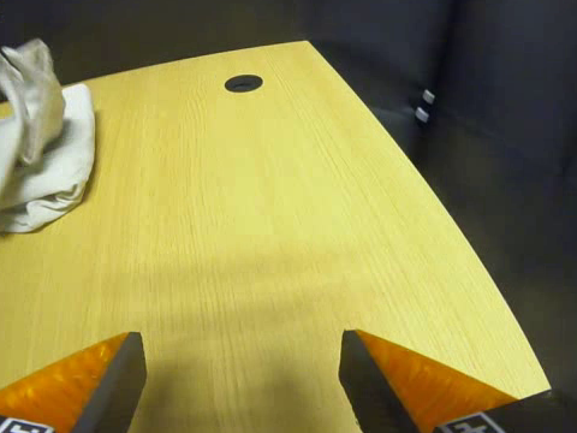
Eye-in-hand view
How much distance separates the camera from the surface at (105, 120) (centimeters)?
47.7

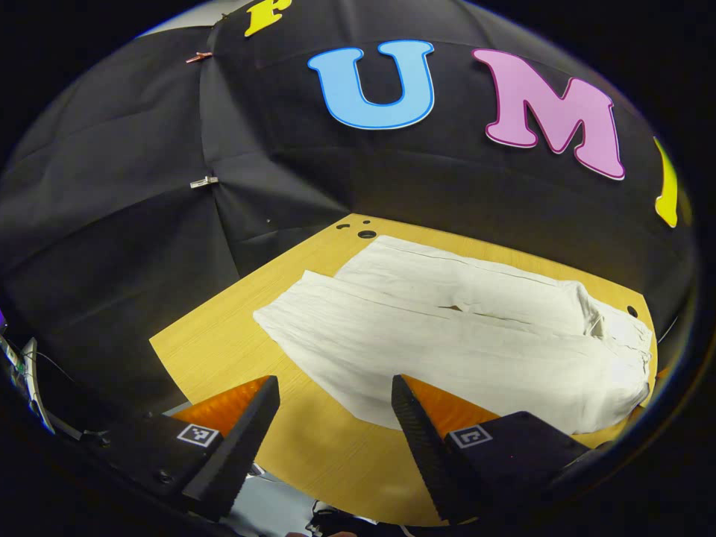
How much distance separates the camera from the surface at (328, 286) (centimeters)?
44.4

